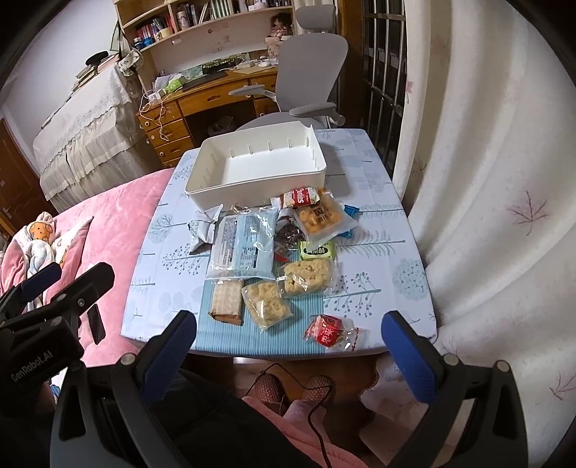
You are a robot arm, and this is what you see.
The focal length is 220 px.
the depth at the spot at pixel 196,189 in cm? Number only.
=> 49.9
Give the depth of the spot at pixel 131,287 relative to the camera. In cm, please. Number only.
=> 42.9
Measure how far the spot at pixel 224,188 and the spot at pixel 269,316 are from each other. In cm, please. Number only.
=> 27.4
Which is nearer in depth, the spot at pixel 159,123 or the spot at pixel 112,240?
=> spot at pixel 112,240
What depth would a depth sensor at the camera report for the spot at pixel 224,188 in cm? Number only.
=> 43.6
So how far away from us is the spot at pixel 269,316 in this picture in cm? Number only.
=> 34.1
